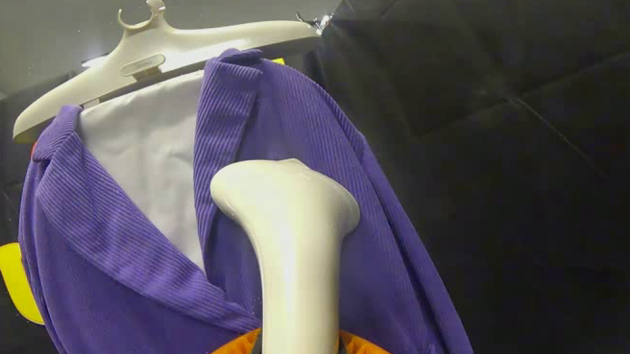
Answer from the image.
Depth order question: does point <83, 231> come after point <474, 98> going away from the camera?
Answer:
No
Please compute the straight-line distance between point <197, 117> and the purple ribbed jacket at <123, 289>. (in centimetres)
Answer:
18.2
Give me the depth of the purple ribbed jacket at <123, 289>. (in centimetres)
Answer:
20.4
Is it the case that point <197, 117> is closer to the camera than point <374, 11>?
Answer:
Yes
